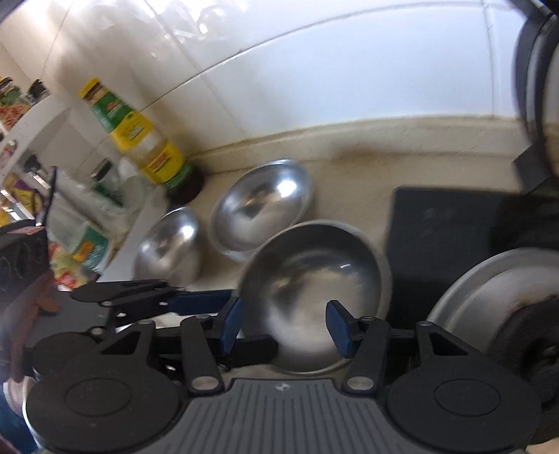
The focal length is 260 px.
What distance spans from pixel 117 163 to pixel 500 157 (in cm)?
70.1

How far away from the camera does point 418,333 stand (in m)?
0.078

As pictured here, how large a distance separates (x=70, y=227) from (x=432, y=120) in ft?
1.584

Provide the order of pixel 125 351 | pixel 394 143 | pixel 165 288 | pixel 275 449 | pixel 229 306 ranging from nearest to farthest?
pixel 275 449
pixel 125 351
pixel 229 306
pixel 165 288
pixel 394 143

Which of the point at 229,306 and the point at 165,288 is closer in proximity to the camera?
the point at 229,306

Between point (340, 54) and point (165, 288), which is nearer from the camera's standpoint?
point (165, 288)

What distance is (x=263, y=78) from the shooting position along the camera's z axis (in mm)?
278

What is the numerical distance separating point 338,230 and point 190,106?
30.0 centimetres

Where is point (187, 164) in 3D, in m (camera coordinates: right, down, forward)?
(-0.153, -0.105, 0.415)

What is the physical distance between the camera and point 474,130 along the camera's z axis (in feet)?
0.689

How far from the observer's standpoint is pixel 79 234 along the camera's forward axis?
305 millimetres

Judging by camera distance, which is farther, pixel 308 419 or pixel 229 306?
pixel 229 306

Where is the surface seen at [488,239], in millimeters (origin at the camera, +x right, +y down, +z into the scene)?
(180, 7, 175)

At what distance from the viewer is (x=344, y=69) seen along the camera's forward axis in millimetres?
236

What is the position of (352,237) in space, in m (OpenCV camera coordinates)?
(0.052, 0.007, 0.182)

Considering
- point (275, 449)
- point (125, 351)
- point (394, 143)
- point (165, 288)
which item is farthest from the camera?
point (394, 143)

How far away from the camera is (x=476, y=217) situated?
0.192m

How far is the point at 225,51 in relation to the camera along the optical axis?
25.6 centimetres

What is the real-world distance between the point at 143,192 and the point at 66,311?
319 millimetres

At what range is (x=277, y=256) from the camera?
0.213 m

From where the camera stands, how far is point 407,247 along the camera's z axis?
0.212 meters

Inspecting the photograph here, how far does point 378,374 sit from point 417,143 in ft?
0.910

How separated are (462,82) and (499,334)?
0.748 feet
